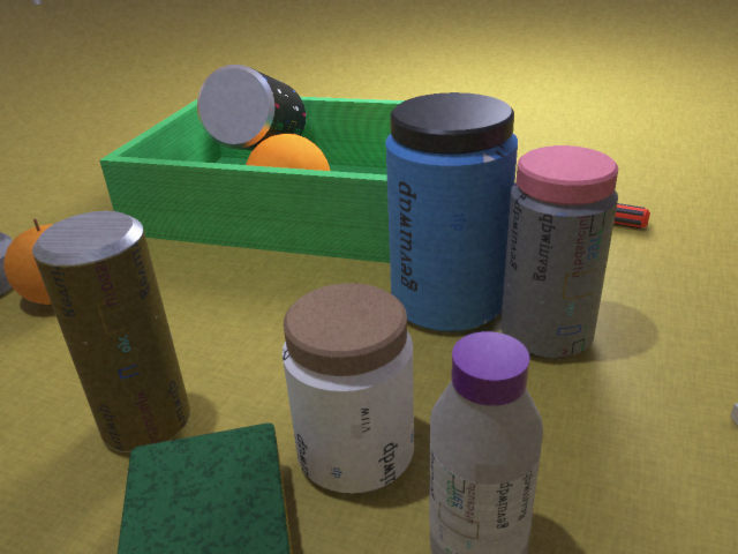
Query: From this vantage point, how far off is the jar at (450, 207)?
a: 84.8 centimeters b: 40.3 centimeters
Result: b
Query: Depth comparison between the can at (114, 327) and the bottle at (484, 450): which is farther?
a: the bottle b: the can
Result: b
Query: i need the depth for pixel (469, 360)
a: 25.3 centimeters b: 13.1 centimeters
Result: a
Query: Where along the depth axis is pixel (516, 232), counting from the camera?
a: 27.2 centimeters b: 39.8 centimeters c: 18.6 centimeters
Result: b
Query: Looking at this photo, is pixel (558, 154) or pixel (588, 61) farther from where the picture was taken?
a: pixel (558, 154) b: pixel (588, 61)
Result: b
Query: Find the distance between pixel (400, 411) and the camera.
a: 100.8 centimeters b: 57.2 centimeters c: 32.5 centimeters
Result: c
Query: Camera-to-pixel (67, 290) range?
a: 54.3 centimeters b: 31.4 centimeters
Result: b
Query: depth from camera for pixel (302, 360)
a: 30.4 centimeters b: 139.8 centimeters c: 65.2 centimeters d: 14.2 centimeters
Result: a
